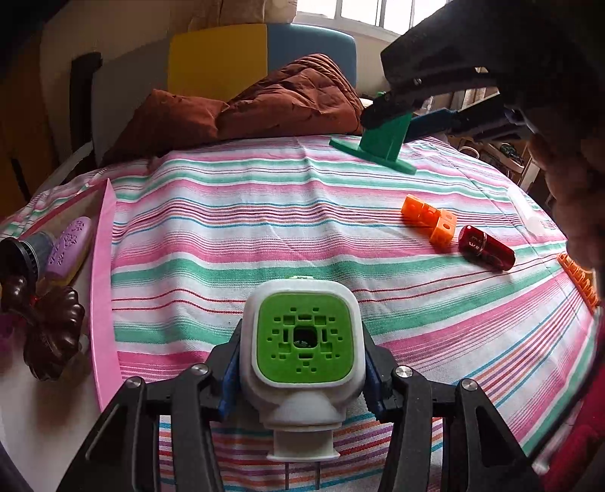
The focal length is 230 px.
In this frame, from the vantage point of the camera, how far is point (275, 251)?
16.8cm

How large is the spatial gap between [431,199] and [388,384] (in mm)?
265

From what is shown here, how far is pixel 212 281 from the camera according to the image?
0.14 meters

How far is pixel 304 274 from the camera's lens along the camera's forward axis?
6.13 inches

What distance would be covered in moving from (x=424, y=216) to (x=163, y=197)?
262 millimetres

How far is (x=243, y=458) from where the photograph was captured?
2.85 inches

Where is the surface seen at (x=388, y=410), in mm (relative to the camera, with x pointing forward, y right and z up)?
(61, 29, -48)

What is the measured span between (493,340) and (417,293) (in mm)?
77

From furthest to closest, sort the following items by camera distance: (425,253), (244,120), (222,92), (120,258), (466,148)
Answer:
(466,148), (222,92), (244,120), (425,253), (120,258)

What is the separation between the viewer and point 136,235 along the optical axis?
16.6cm

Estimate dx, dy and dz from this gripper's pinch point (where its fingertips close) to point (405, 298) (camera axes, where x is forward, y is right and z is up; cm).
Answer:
(1.9, 7.3, 1.1)

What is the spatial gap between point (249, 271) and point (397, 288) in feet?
0.34

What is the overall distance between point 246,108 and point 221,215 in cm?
22.7

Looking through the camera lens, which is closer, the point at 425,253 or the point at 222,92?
the point at 425,253

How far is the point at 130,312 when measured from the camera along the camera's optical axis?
11.8 centimetres

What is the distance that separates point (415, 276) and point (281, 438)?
0.15 m

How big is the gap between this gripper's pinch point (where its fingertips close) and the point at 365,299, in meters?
0.05

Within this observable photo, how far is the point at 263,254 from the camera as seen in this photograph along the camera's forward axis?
0.537 ft

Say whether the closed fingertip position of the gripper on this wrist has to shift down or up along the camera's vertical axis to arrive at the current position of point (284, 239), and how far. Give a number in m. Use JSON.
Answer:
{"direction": "up", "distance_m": 0.054}

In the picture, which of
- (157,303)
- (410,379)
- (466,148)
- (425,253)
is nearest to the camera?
(410,379)

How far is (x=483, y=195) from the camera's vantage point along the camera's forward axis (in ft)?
1.01

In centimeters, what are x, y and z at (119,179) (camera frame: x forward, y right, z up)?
(24.1, -25.9, 12.1)

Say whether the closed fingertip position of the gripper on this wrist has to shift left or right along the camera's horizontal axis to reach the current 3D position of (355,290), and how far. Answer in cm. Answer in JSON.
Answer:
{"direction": "right", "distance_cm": 3.6}

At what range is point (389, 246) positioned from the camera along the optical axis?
18.6 centimetres

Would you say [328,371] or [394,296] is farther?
[394,296]

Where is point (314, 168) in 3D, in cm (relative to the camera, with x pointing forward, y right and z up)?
(26.7, 1.7, 11.6)

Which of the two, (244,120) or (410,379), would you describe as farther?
(244,120)
